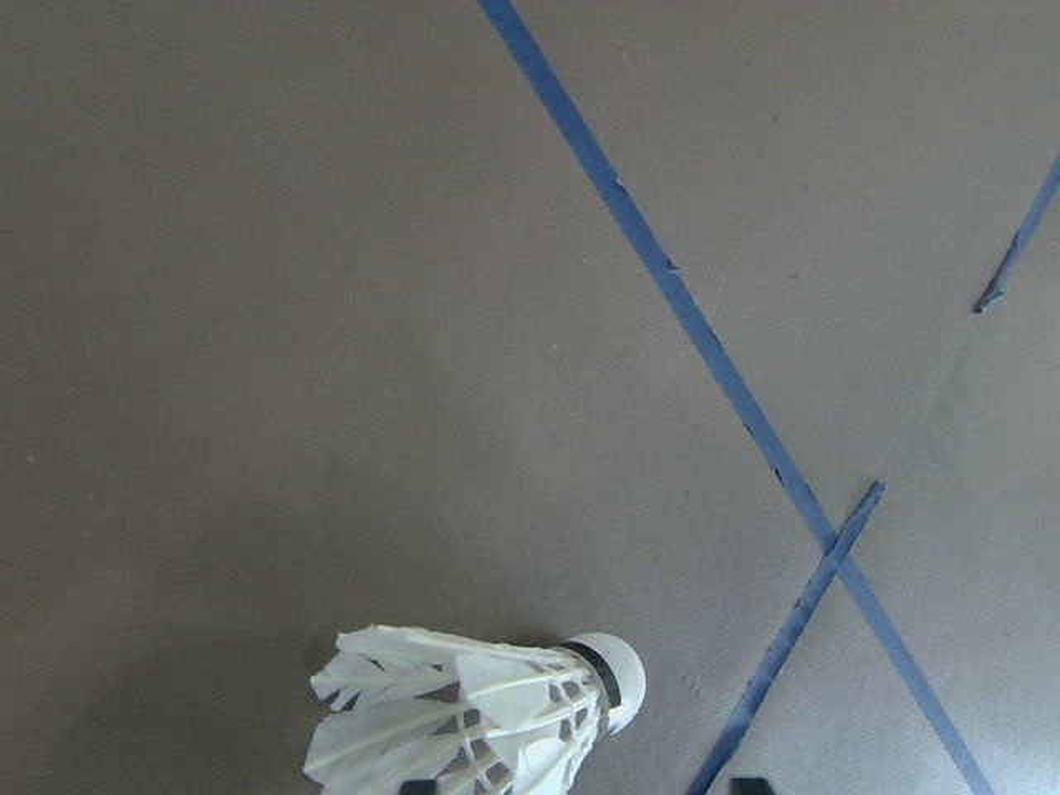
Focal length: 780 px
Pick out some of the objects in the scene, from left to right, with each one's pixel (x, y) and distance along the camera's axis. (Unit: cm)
- blue tape strip: [520, 43], 22.6 cm
- blue tape strip: [996, 289], 37.5 cm

